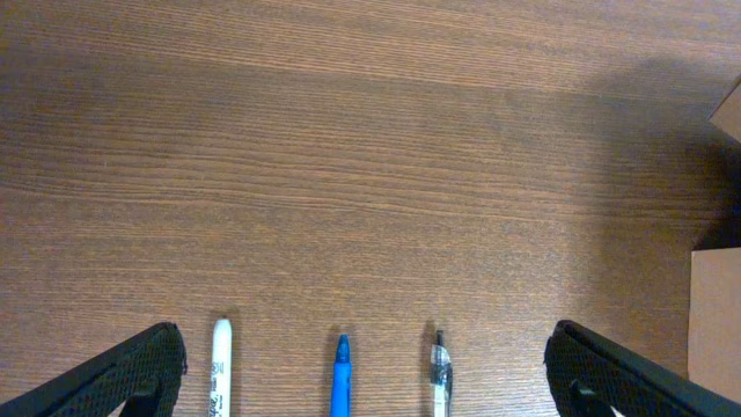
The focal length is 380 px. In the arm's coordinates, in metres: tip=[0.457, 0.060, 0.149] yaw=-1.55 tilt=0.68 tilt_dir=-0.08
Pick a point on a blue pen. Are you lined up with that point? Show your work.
Blue pen: at (343, 365)
Spot straight below the gripper: (348, 312)
Gap right in the picture: about -0.003 m
Gap up in the picture: about -0.031 m
Picture right, in the arm's axes = (cos(yaw), sin(yaw)) = (cos(-1.55), sin(-1.55)) = (0.021, -1.000)
Picture up, in the arm's axes = (-sin(yaw), cos(yaw)) = (1.000, 0.021)
Move = gap right * picture right + gap up * picture up = -0.003 * (0.021, -1.000) + (-0.031) * (1.000, 0.021) = (-0.031, 0.002) m
Goal = tip + move = (0.457, 0.060) + (-0.031, 0.002) = (0.426, 0.062) m
Distance to move = sqrt((-0.031)^2 + 0.002^2) = 0.031 m
Lined up (within 0.02 m)? 0.031 >= 0.02, so no
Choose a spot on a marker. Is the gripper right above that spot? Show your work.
Marker: at (222, 328)
Spot straight below the gripper: (348, 312)
Gap right in the picture: about -0.078 m
Gap up in the picture: about -0.010 m
Picture right, in the arm's axes = (cos(yaw), sin(yaw)) = (cos(-1.55), sin(-1.55)) = (0.021, -1.000)
Picture up, in the arm's axes = (-sin(yaw), cos(yaw)) = (1.000, 0.021)
Move = gap right * picture right + gap up * picture up = -0.078 * (0.021, -1.000) + (-0.010) * (1.000, 0.021) = (-0.012, 0.078) m
Goal = tip + move = (0.457, 0.060) + (-0.012, 0.078) = (0.445, 0.138) m
Distance to move = sqrt((-0.012)^2 + 0.078^2) = 0.079 m
Lined up (within 0.02 m)? 0.079 >= 0.02, so no
